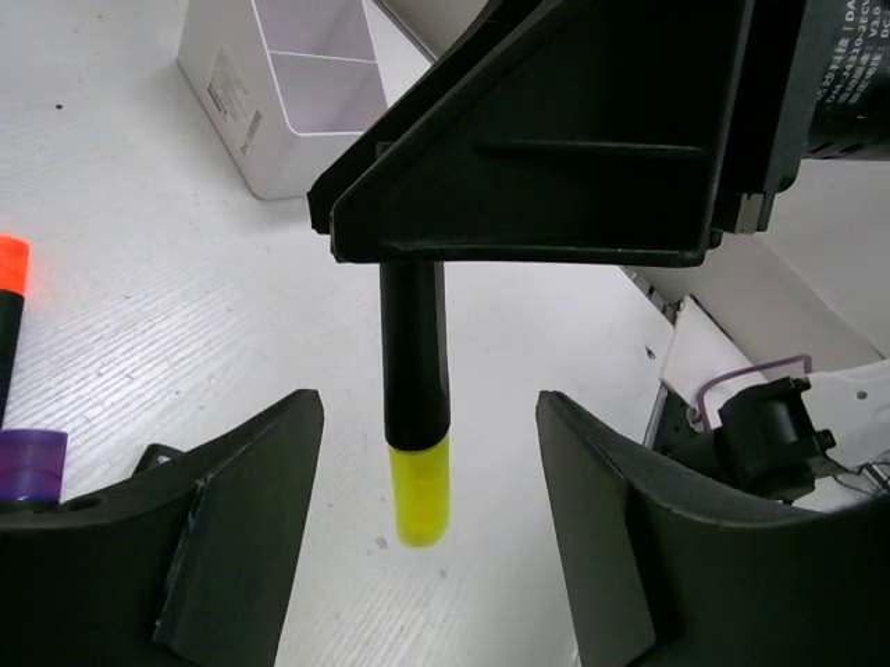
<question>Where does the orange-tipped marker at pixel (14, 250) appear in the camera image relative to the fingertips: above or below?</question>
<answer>Above</answer>
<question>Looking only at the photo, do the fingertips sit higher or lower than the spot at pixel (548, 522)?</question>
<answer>Higher</answer>
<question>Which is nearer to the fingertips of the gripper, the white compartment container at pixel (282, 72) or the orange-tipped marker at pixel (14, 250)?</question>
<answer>The orange-tipped marker</answer>
